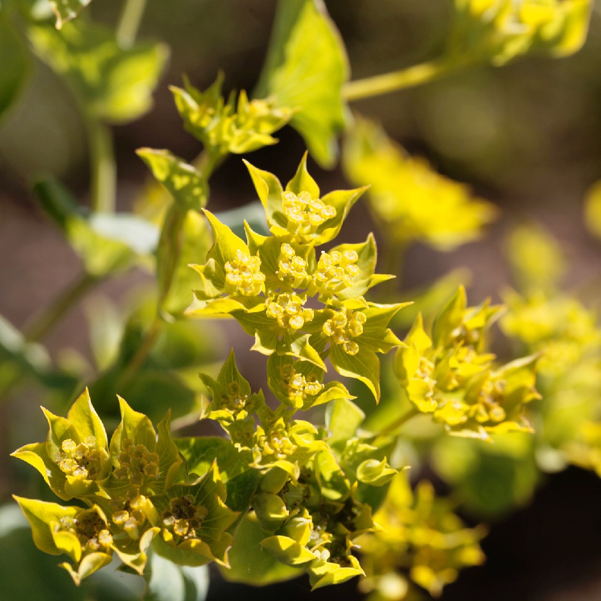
Query: From this vantage point, how far off is the flower cluster at (297, 280) in m?
Result: 0.142 m
Query: From the camera, how far is the star-shaped bract rosette at (302, 206) in m?
Result: 0.144 m
Query: Could you tell me how far apart the plant stem at (172, 261) and the star-shaped bract rosette at (302, 206) really are in m?
Result: 0.033 m
Query: What's the z-distance of the spot at (334, 314) from the camera in m?
Result: 0.143 m
